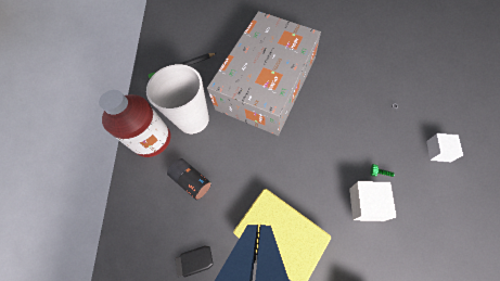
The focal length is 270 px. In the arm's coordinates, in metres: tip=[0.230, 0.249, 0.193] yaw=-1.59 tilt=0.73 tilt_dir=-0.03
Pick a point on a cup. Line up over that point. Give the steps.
Cup: pixel (177, 93)
Where the gripper would land if lowered straight down: (265, 242)
Offset right in the picture ≈ -0.154 m
Offset up in the picture ≈ 0.220 m
Picture right, in the arm's axes = (cos(yaw), sin(yaw)) = (cos(-1.59), sin(-1.59)) = (-0.019, -1.000)
Picture up, in the arm's axes = (-sin(yaw), cos(yaw)) = (1.000, -0.019)
Move = offset right · picture right + offset up · picture up = -0.154 · (-0.019, -1.000) + 0.220 · (1.000, -0.019) = (0.223, 0.150) m
Target = tip + move = (0.230, 0.249) + (0.223, 0.150) = (0.453, 0.399) m
Distance to move = √(0.223² + 0.150²) = 0.269 m
Lined up to begin with (within 0.02 m)? 0.269 ≥ 0.02, so no
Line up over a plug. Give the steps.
Plug: pixel (194, 262)
Where the gripper would land if lowered straight down: (265, 242)
Offset right in the picture ≈ -0.097 m
Offset up in the picture ≈ -0.025 m
Picture right, in the arm's axes = (cos(yaw), sin(yaw)) = (cos(-1.59), sin(-1.59)) = (-0.019, -1.000)
Picture up, in the arm's axes = (-sin(yaw), cos(yaw)) = (1.000, -0.019)
Move = offset right · picture right + offset up · picture up = -0.097 · (-0.019, -1.000) + (-0.025) · (1.000, -0.019) = (-0.023, 0.097) m
Target = tip + move = (0.230, 0.249) + (-0.023, 0.097) = (0.207, 0.346) m
Distance to move = √((-0.023)² + 0.097²) = 0.100 m
Lined up to begin with (within 0.02 m)? 0.100 ≥ 0.02, so no
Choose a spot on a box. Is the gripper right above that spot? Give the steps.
Box: pixel (265, 72)
Where the gripper would land if lowered straight down: (265, 242)
Offset right in the picture ≈ -0.008 m
Offset up in the picture ≈ 0.249 m
Picture right, in the arm's axes = (cos(yaw), sin(yaw)) = (cos(-1.59), sin(-1.59)) = (-0.019, -1.000)
Picture up, in the arm's axes = (-sin(yaw), cos(yaw)) = (1.000, -0.019)
Move = offset right · picture right + offset up · picture up = -0.008 · (-0.019, -1.000) + 0.249 · (1.000, -0.019) = (0.249, 0.003) m
Target = tip + move = (0.230, 0.249) + (0.249, 0.003) = (0.479, 0.252) m
Distance to move = √(0.249² + 0.003²) = 0.249 m
Lined up (within 0.02 m)? 0.249 ≥ 0.02, so no
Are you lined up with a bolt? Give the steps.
Bolt: pixel (380, 171)
Where the gripper would land if lowered straight down: (265, 242)
Offset right in the picture ≈ 0.179 m
Offset up in the picture ≈ 0.103 m
Picture right, in the arm's axes = (cos(yaw), sin(yaw)) = (cos(-1.59), sin(-1.59)) = (-0.019, -1.000)
Picture up, in the arm's axes = (-sin(yaw), cos(yaw)) = (1.000, -0.019)
Move = offset right · picture right + offset up · picture up = 0.179 · (-0.019, -1.000) + 0.103 · (1.000, -0.019) = (0.100, -0.181) m
Target = tip + move = (0.230, 0.249) + (0.100, -0.181) = (0.330, 0.068) m
Distance to move = √(0.100² + (-0.181)²) = 0.207 m
Lined up (within 0.02 m)? 0.207 ≥ 0.02, so no
